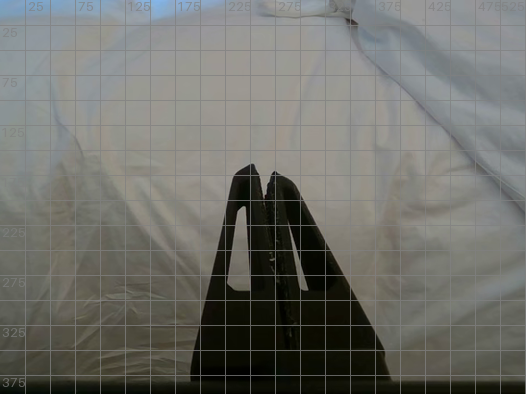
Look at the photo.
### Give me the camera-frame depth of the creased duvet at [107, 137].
0.328 meters

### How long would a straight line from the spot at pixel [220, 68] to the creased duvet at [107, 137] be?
0.141 meters

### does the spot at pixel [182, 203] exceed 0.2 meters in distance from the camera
Yep

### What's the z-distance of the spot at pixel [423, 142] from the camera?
0.323 meters

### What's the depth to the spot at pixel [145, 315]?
0.371 meters

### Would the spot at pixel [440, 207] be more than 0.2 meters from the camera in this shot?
Yep

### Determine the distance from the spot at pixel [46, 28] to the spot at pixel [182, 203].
0.319 meters

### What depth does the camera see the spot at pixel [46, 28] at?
0.427 meters

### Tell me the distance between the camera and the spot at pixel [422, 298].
0.325 meters

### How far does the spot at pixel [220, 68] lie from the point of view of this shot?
0.378 meters

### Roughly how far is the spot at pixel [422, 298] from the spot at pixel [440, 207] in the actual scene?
0.084 meters

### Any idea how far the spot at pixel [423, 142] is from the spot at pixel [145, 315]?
0.325 meters

